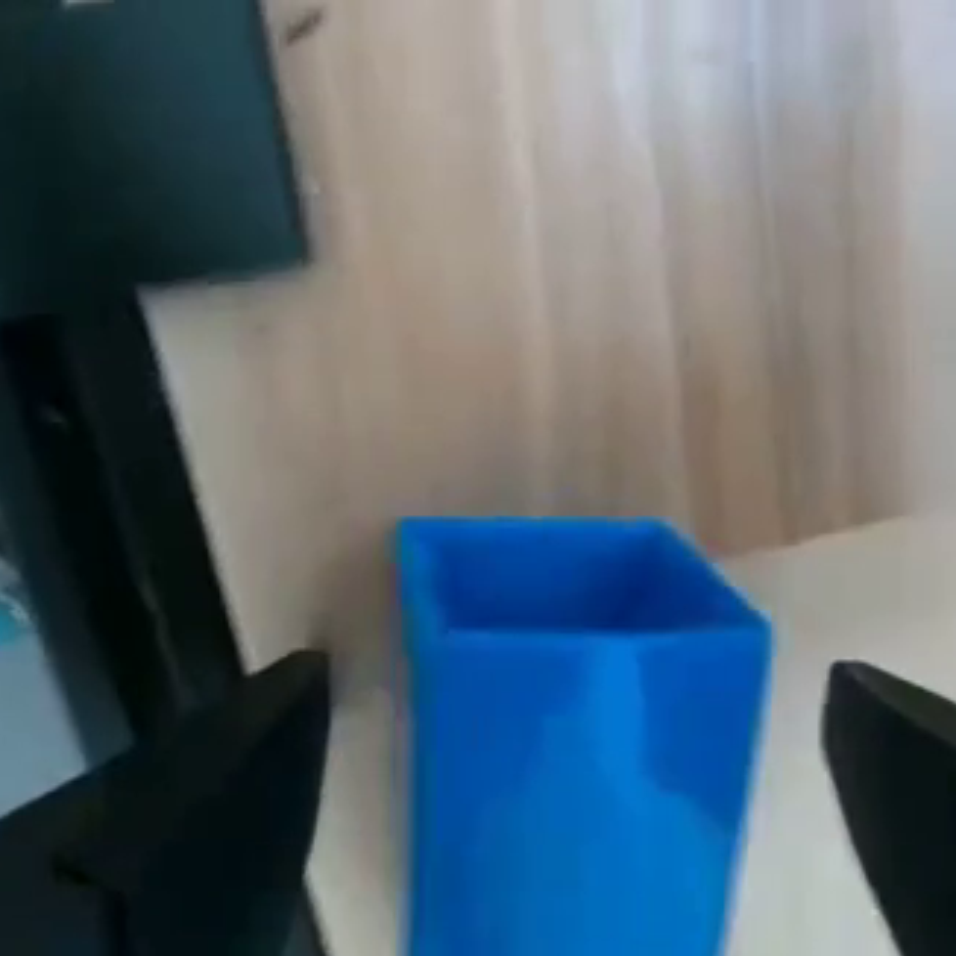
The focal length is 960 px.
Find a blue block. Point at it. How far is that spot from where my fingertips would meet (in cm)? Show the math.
Where the fingertips would meet: at (583, 693), depth ≈ 10.9 cm
Blue block: at (579, 769), depth ≈ 8.1 cm
Forward = object depth − fingertip depth = 8.1 − 10.9 = -2.8 cm
Right of the fingertips ≈ -0.3 cm
Down from the fingertips ≈ 0.2 cm
Total distance = √(forward² + right² + down²) = √((-2.8)² + (-0.3)² + 0.2²) = 2.8 cm
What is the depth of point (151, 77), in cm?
8.2
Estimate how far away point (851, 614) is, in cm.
11.9
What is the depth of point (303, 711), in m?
0.09
